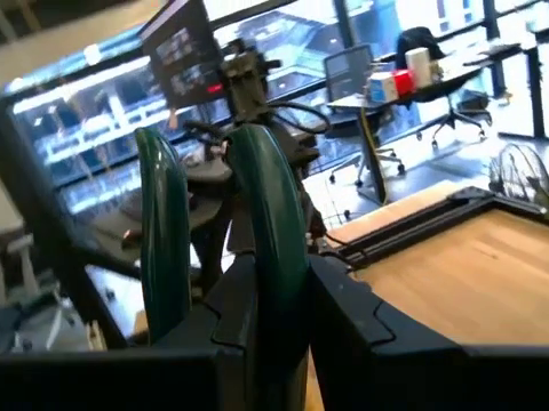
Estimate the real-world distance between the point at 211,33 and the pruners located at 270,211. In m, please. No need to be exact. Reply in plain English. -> The Euclidean distance from the point at 211,33 to the pruners located at 270,211 measures 1.08 meters.
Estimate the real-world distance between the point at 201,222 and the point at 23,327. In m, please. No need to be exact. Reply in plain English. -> The Euclidean distance from the point at 201,222 to the point at 23,327 measures 2.44 meters.
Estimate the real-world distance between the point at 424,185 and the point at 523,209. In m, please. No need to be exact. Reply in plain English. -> The Euclidean distance from the point at 424,185 to the point at 523,209 measures 2.31 meters.
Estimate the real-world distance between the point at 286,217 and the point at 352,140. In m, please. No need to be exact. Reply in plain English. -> The Euclidean distance from the point at 286,217 to the point at 352,140 measures 3.12 meters.
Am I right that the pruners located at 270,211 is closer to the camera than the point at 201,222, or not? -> Yes.
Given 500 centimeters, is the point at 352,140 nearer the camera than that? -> Yes.
